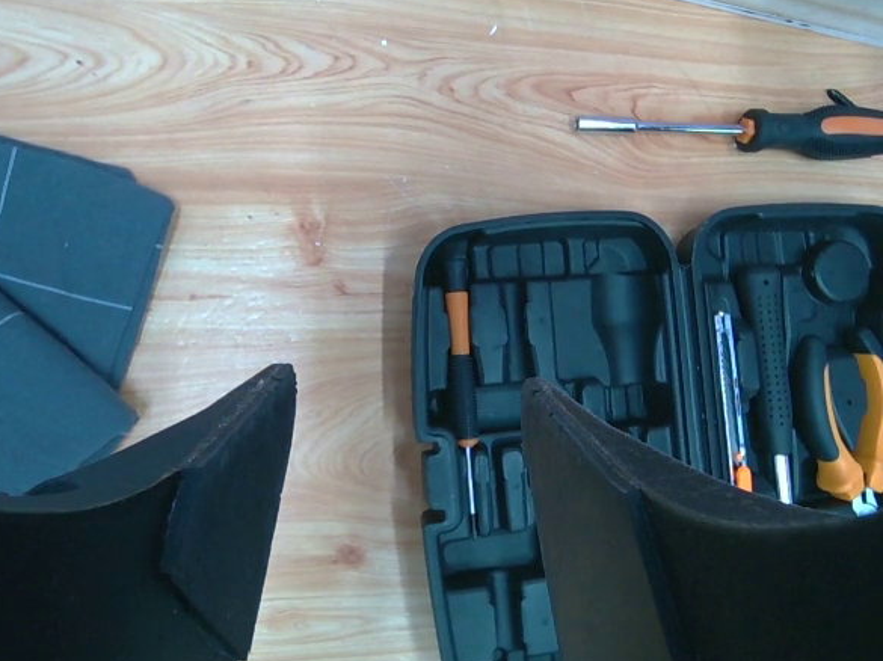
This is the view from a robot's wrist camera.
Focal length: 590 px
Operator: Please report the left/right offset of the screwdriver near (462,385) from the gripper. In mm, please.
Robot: right by 26 mm
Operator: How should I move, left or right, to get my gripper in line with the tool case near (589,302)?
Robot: right
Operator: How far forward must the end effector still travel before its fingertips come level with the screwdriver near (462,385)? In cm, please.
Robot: about 8.1 cm
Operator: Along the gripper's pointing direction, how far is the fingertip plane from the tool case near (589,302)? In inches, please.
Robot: about 5.1 in
